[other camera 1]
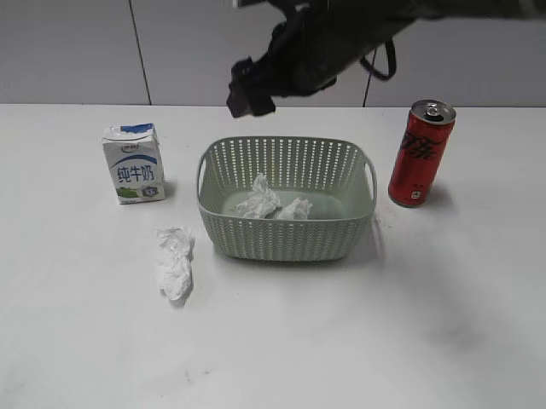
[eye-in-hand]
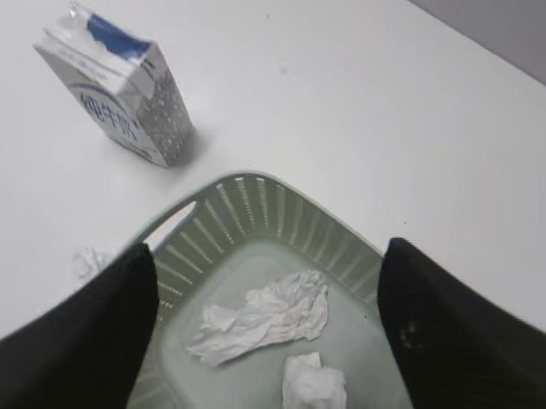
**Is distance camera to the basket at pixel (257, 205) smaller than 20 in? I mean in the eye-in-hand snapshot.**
yes

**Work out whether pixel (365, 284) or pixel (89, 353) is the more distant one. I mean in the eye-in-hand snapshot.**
pixel (365, 284)

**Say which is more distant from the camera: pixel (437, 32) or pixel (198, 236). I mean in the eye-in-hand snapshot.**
pixel (437, 32)

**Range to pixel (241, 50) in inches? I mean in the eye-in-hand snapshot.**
14.2 in

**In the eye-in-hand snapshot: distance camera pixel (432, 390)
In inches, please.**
3.6 in

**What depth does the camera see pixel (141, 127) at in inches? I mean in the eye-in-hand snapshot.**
10.6 in

